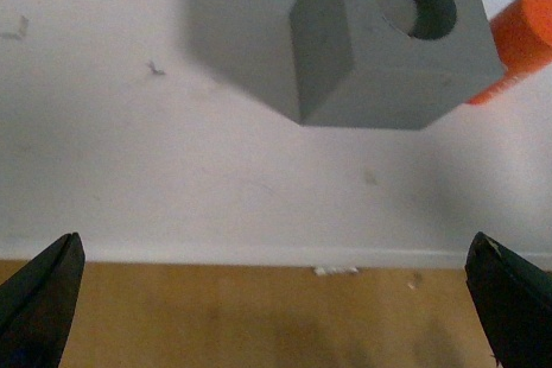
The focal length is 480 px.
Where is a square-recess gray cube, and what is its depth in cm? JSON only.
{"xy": [393, 43], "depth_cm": 24.7}
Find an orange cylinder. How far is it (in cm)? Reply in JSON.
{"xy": [540, 25], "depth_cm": 27.5}
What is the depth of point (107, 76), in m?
0.297
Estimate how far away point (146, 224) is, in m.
0.267
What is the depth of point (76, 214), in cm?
26.2
